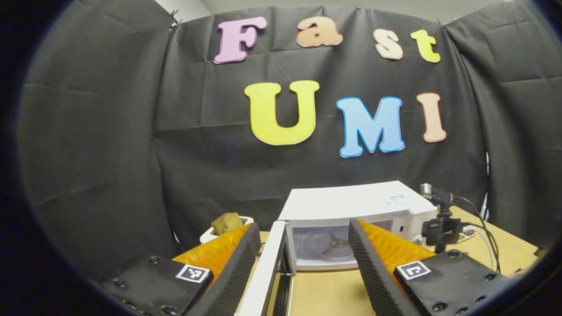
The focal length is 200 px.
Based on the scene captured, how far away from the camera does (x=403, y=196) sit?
510mm

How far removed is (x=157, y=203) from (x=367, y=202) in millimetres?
908

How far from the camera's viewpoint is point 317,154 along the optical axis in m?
0.87

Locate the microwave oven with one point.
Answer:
(349, 206)

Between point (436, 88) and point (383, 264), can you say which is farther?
point (436, 88)

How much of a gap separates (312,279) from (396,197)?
40.5 centimetres

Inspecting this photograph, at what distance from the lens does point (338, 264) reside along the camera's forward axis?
0.52 meters

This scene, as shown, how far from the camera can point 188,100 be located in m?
0.85

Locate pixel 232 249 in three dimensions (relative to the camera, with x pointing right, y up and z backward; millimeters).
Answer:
(-32, -68, -109)

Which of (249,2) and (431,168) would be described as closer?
(431,168)

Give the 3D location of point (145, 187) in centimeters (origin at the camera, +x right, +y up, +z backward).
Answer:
(-63.5, -17.6, -72.3)

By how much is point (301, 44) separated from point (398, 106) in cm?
65.5

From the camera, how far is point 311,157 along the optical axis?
2.856 ft

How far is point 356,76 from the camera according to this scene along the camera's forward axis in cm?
84.8

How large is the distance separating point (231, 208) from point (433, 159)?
110.6cm

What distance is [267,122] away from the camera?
2.837 ft

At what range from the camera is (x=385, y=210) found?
446mm
